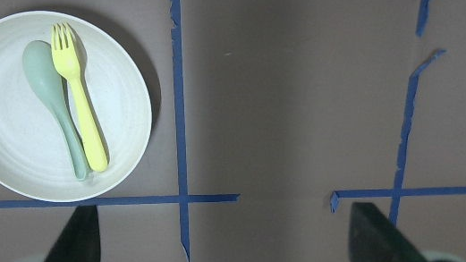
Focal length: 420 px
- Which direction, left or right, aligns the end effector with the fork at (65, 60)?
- left
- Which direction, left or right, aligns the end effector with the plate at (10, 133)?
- left
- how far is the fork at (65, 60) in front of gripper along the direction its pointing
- approximately 10.0 in
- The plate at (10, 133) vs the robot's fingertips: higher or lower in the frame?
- higher
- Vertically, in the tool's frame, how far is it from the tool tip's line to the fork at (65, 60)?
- 1.5 in up
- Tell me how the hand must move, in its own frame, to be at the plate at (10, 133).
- 8.3 in left, then 1.7 in down, then 10.9 in forward
